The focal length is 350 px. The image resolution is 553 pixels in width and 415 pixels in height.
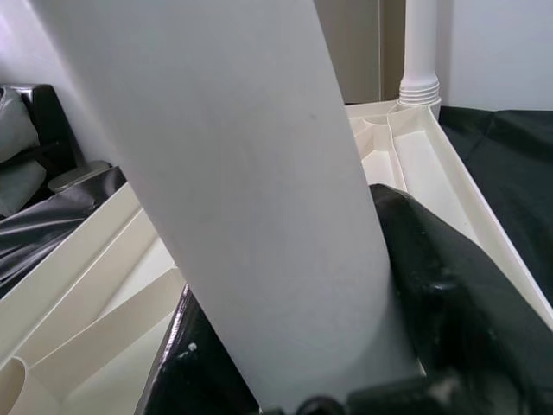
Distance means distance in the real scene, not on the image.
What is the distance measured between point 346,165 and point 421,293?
23 millimetres

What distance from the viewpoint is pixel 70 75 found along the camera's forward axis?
0.060 meters

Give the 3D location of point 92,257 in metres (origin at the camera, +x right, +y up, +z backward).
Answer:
(-0.135, -0.040, -0.253)

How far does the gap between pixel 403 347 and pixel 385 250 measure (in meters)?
0.018

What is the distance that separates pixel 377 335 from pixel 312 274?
18 mm

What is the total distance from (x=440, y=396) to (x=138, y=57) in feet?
0.230

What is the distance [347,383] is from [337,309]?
0.59 inches

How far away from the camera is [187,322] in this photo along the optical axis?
2.41 inches

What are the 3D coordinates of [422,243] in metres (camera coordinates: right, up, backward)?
(0.025, -0.007, -0.061)

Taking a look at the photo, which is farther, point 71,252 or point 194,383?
point 71,252

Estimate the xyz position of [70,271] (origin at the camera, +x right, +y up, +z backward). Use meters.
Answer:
(-0.142, -0.047, -0.238)

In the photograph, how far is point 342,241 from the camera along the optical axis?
2.24 inches

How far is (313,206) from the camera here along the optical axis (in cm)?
5.5

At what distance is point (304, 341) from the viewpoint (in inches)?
2.28

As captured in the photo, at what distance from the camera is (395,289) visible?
0.206ft

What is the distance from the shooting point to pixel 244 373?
0.062 meters

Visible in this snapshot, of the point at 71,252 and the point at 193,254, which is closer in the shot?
the point at 193,254

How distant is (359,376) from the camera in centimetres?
6.1

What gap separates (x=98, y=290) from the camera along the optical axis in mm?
233

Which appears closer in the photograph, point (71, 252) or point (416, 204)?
point (416, 204)
